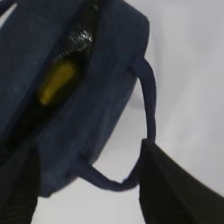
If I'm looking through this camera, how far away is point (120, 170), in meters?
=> ~0.411 meters
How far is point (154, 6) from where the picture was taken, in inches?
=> ~17.5 inches
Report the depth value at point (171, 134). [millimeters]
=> ~424 millimeters
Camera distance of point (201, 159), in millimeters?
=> ~423 millimeters
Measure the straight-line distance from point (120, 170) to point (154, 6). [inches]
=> ~10.8 inches
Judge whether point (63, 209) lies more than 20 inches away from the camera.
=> no
